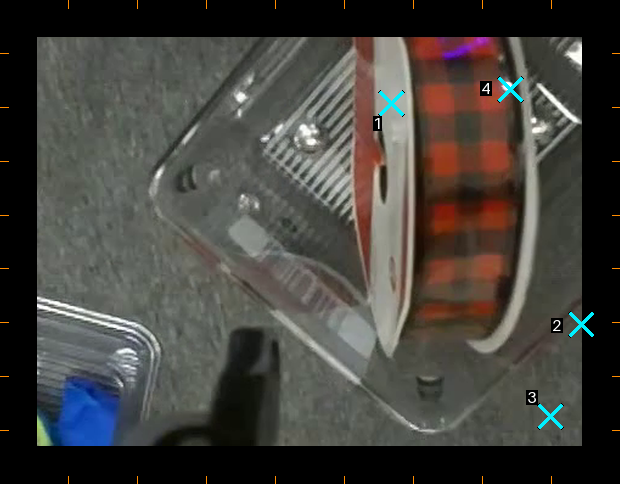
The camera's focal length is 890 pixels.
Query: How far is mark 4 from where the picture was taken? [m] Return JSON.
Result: {"result_m": 0.185}
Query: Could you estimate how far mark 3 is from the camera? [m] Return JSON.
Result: {"result_m": 0.304}
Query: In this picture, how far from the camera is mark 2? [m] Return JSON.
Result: {"result_m": 0.294}
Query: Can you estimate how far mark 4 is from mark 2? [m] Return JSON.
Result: {"result_m": 0.134}
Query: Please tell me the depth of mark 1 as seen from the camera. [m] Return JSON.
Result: {"result_m": 0.197}
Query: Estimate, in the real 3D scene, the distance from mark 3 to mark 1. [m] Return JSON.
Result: {"result_m": 0.155}
